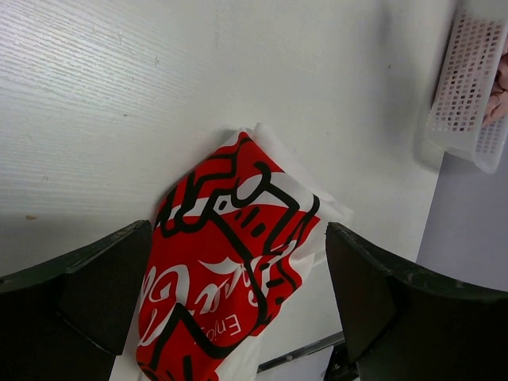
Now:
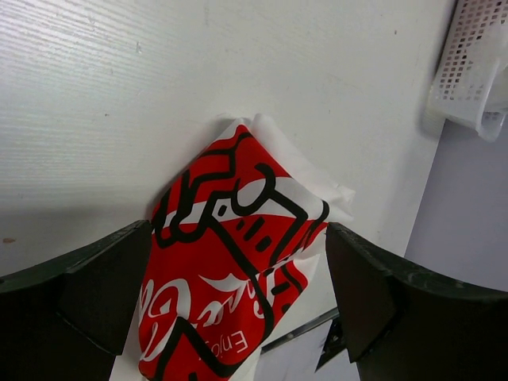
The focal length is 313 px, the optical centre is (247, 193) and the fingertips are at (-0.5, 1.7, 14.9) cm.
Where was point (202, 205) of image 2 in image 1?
[205, 201]
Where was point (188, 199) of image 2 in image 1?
[192, 195]
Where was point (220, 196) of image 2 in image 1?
[221, 193]
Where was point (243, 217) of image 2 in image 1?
[241, 208]
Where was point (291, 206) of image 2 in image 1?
[284, 197]
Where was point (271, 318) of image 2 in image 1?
[265, 308]
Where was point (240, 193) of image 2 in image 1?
[239, 189]
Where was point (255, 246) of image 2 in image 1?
[251, 232]
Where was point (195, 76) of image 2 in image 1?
[204, 89]
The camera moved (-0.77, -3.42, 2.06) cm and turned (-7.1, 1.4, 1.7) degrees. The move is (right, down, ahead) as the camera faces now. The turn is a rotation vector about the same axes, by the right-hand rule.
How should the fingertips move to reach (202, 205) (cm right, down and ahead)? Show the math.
Same point in image 1: (205, 201)
Lens distortion: small
Without the rotation = (205, 201) rotated by (7.1, -1.4, -1.7) degrees = (197, 163)
Shift in y = 163 − 205 = -42 px
Pixels from centre = 163 − 193 = -30 px
Depth = (focal length × move down − pixels from centre × move ahead) ÷ shift = (313 × (-3.42) − (-30) × 2.06) ÷ (-42) = (-1070.46 − (-61.8)) ÷ (-42) = -1008.66 ÷ (-42) = 24.0 cm
Right of the camera = (x − centre x) × depth ÷ focal length = (202 − 247) × 24.0 ÷ 313 = -3.5 cm
Down from the camera = (y − centre y) × depth ÷ focal length = (205 − 193) × 24.0 ÷ 313 = 0.9 cm
Offset = (right, down, depth) − fingertips = (-3.5, 0.9, 24.0) − (-0.5, 1.7, 14.9) = (-3.0, -0.8, 9.1) cm
If I closed now, would that point be between the fingertips? no
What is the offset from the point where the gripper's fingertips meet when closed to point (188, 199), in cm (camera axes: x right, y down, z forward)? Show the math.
Same point in image 1: (192, 195)
Lens distortion: small
Without the rotation = (192, 195) rotated by (7.1, -1.4, -1.7) degrees = (183, 158)
Shift in y = 158 − 199 = -41 px
Pixels from centre = 158 − 193 = -35 px
Depth = (focal length × move down − pixels from centre × move ahead) ÷ shift = (313 × (-3.42) − (-35) × 2.06) ÷ (-41) = (-1070.46 − (-72.1)) ÷ (-41) = -998.36 ÷ (-41) = 24.4 cm
Right of the camera = (x − centre x) × depth ÷ focal length = (188 − 247) × 24.4 ÷ 313 = -4.6 cm
Down from the camera = (y − centre y) × depth ÷ focal length = (199 − 193) × 24.4 ÷ 313 = 0.5 cm
Offset = (right, down, depth) − fingertips = (-4.6, 0.5, 24.4) − (-0.5, 1.7, 14.9) = (-4.1, -1.2, 9.5) cm
If I closed now, would that point be between the fingertips? no
